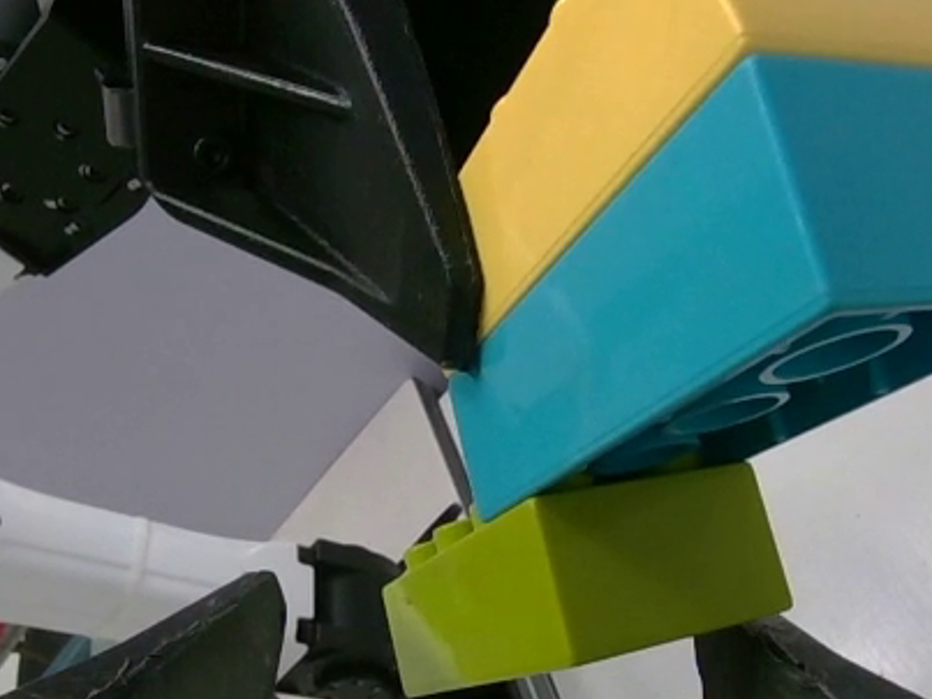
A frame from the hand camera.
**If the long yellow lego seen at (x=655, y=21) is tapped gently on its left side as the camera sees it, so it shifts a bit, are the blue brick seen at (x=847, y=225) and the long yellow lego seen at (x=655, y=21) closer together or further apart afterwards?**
closer together

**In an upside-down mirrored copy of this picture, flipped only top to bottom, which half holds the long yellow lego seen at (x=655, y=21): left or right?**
right

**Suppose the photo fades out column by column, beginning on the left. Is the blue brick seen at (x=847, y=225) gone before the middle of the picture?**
no

